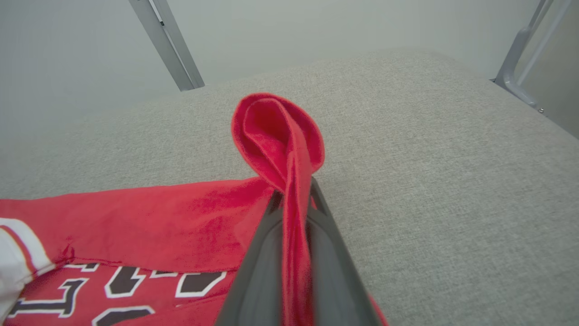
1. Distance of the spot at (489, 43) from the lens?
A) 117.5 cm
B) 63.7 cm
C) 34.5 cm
B
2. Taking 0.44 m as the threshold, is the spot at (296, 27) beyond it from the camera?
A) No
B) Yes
B
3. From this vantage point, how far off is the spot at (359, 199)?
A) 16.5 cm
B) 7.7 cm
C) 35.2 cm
A
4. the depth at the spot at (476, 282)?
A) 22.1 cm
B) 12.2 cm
B
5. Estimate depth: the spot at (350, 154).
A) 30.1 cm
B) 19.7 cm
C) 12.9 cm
B
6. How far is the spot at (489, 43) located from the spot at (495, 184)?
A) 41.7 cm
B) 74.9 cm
B
